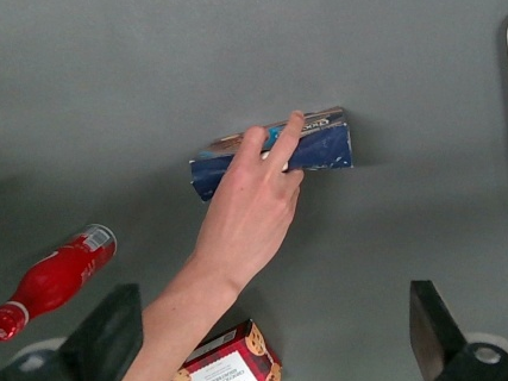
How far forward along the tool axis does the red bottle at (x=49, y=283) sit relative to the gripper's fingertips in inches? Round it.
Approximately 10 inches.
Please report the up or down distance, in the wrist camera image, between the gripper's pointing line and the red bottle at (x=49, y=283). [inches] Round it.
Jog 5 inches down.
How far left or right of the fingertips is the red bottle at (x=49, y=283) in inches? Round it.
From here, 9 inches to the left.
